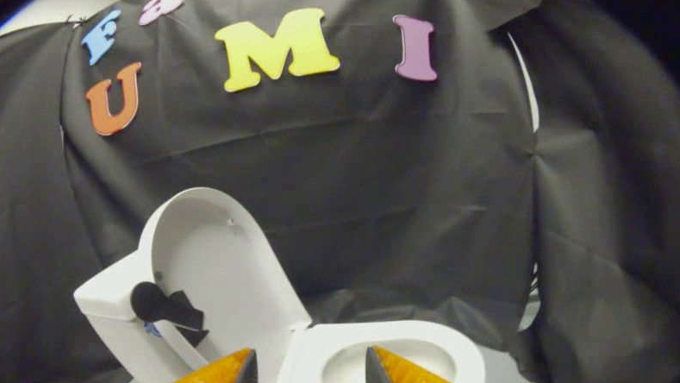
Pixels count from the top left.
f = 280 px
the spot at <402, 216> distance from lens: 980 mm
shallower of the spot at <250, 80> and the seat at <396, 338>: The seat at <396, 338>
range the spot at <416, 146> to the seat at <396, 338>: 701 mm
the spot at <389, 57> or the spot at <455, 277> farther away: The spot at <455, 277>
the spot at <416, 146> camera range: 926 mm
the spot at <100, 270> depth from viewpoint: 842 mm
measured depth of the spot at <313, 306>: 1052 mm
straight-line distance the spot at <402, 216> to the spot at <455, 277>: 358 mm
